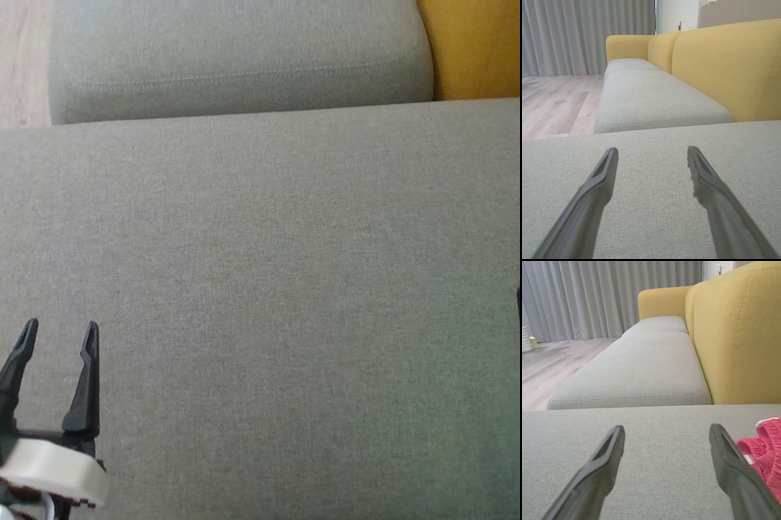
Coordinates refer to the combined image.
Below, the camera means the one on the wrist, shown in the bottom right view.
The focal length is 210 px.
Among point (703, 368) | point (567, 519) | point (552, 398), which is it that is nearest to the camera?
point (567, 519)

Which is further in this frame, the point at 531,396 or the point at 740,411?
the point at 531,396

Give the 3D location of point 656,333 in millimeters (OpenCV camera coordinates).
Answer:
(34, -384, 1493)

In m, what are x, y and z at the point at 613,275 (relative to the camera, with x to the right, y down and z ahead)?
(-0.603, -1.812, 3.578)

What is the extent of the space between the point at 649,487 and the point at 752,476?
223 mm

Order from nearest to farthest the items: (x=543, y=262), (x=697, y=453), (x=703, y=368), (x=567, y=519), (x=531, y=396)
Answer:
(x=567, y=519)
(x=697, y=453)
(x=703, y=368)
(x=531, y=396)
(x=543, y=262)

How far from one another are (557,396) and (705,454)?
574 mm

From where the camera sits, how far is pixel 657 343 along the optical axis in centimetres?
119.0

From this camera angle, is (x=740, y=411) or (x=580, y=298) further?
(x=580, y=298)

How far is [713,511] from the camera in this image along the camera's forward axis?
0.751 ft

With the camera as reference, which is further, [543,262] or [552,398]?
[543,262]

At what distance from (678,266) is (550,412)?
139.48 inches

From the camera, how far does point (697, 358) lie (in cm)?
101.5

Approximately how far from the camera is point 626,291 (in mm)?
3644

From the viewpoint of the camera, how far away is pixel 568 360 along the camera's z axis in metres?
2.669

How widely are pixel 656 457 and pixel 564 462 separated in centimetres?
14.8

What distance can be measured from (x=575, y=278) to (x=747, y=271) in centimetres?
376.5

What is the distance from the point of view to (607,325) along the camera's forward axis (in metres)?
3.862

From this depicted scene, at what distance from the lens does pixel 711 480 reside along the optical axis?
269 mm

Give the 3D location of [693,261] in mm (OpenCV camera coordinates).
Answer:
(641, -1960, 3370)

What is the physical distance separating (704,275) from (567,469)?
3295 millimetres

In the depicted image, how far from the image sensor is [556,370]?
2.280 metres

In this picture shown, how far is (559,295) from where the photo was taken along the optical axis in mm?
3780
